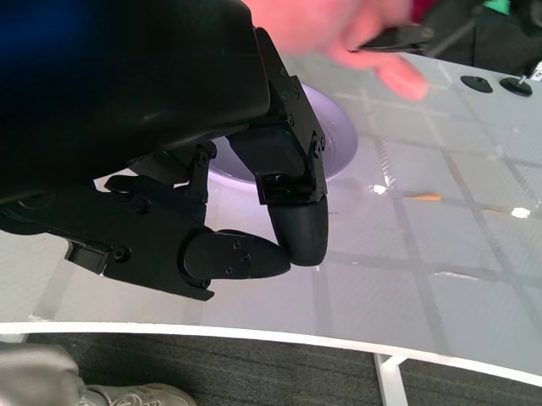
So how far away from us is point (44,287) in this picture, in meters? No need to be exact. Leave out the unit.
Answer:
0.21
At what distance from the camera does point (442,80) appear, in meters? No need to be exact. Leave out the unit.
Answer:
0.58
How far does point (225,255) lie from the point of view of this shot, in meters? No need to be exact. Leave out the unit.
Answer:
0.11
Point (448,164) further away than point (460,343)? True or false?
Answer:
true
